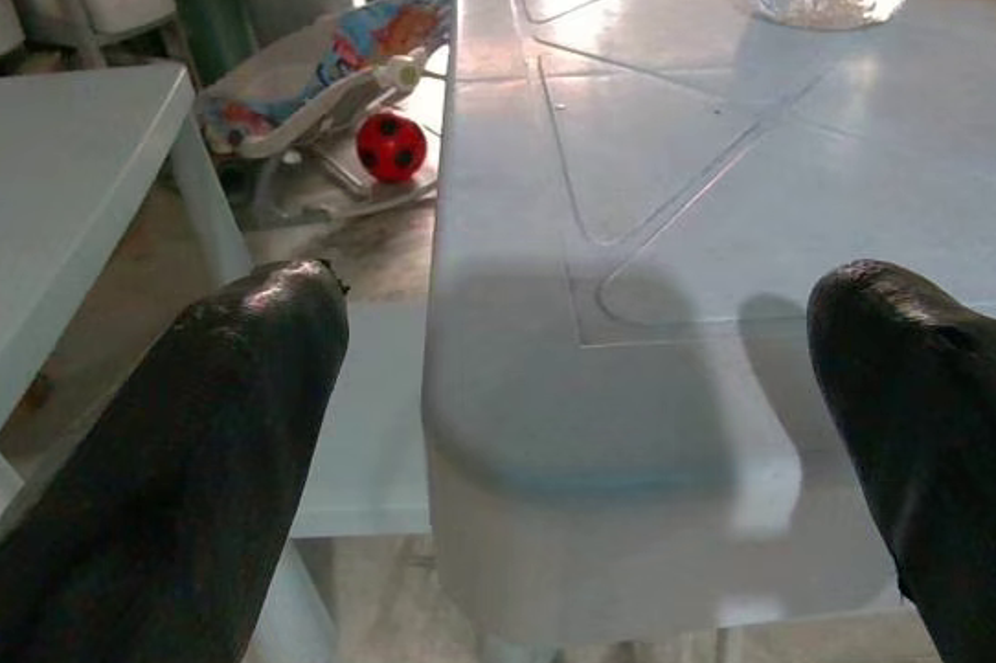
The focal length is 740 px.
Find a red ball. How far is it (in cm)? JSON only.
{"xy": [394, 151], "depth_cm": 134.8}
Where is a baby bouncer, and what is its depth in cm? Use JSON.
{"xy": [362, 41], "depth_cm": 139.3}
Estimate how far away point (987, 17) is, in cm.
30.1
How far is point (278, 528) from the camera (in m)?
0.08
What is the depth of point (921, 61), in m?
0.26
